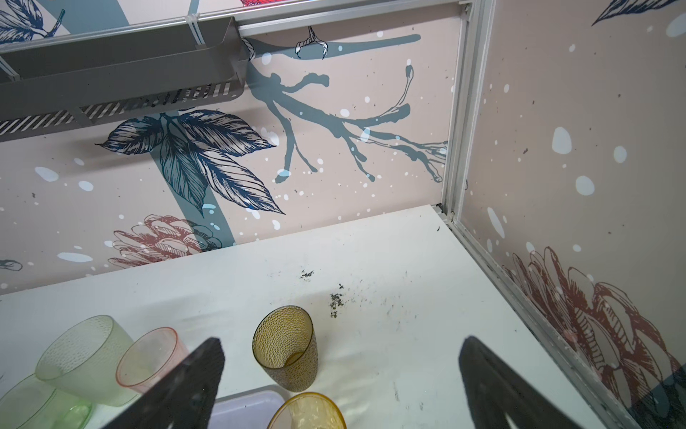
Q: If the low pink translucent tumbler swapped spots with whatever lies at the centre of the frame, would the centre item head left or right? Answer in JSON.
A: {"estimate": "left"}
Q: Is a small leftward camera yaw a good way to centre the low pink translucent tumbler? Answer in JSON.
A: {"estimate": "yes"}
